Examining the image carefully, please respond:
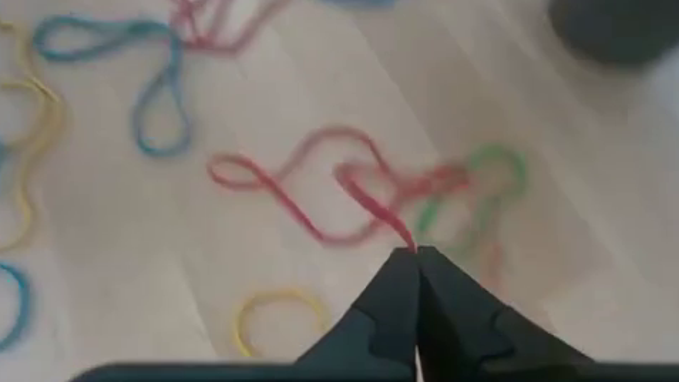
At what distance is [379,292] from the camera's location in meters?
0.080

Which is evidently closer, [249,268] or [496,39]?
[249,268]

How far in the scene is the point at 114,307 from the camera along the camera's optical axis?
20.8 cm

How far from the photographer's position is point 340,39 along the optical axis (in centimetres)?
27.3

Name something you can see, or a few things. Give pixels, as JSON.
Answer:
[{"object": "red-orange band", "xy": [325, 183]}]

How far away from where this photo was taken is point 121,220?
22.5 cm

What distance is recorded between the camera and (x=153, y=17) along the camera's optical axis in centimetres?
27.6

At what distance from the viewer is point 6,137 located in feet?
0.791

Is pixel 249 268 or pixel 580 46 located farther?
pixel 580 46

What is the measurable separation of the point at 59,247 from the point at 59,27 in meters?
0.133

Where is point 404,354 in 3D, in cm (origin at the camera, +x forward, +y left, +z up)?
(6.1, -0.9, -2.2)

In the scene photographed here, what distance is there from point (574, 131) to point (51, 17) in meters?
0.304

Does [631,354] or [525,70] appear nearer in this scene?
[631,354]

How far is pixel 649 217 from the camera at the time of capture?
23.1 cm

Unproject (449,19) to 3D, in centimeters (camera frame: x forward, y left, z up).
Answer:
(28.2, -6.8, 10.5)

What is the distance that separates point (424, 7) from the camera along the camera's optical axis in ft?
0.936

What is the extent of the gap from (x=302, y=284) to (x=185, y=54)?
147 millimetres

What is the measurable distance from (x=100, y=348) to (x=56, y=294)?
3.3 cm
